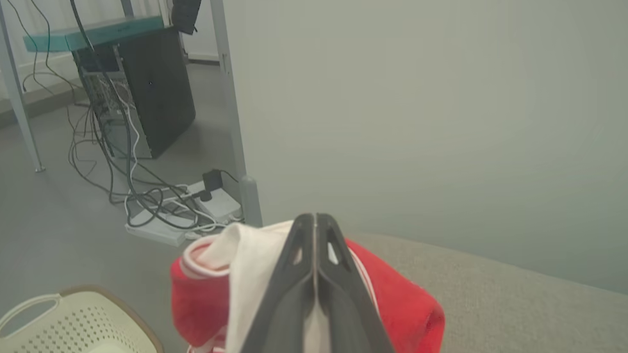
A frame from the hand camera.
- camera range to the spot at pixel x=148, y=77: 1.354 metres
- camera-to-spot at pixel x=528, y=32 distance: 0.421 metres
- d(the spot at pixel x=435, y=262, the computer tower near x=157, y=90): 1.447 metres
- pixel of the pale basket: x=70, y=339
